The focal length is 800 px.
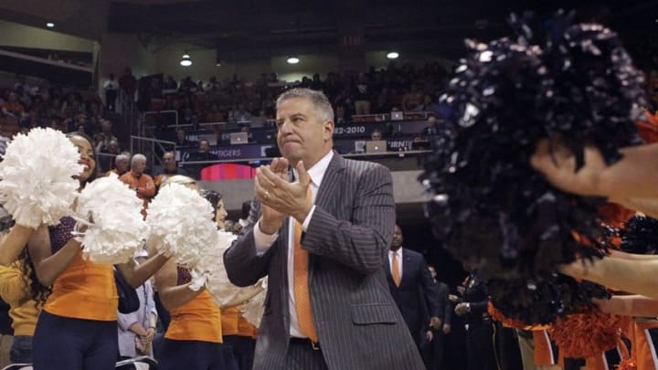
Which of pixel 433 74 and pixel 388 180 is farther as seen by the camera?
pixel 433 74

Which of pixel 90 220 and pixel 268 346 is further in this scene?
pixel 90 220

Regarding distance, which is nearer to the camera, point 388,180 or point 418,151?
point 388,180

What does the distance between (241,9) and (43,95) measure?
20.1 ft

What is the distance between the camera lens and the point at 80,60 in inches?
1005

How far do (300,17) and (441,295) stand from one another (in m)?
15.3

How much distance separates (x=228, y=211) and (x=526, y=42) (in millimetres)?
12678

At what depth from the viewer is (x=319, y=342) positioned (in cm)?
267

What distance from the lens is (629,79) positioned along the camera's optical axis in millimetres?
1298

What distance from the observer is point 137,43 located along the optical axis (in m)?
23.6

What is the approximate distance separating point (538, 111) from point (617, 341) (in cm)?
189

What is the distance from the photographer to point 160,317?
5.13m

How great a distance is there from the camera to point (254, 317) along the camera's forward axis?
4410 mm

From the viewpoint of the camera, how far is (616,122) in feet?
4.17

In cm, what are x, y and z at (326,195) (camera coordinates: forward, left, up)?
(294, 1, -4)

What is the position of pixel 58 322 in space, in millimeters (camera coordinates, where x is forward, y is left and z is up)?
(3338, 1122, -573)

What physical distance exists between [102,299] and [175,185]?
2.36 ft

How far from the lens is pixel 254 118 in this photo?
20.1m

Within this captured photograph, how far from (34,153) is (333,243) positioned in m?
1.38

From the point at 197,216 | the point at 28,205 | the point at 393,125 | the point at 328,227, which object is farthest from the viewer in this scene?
the point at 393,125

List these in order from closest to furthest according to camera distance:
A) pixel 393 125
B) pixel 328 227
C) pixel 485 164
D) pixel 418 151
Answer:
1. pixel 485 164
2. pixel 328 227
3. pixel 418 151
4. pixel 393 125

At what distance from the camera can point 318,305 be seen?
2732 mm

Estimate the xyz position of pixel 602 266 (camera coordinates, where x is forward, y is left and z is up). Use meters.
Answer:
(1.93, -0.66, -0.20)
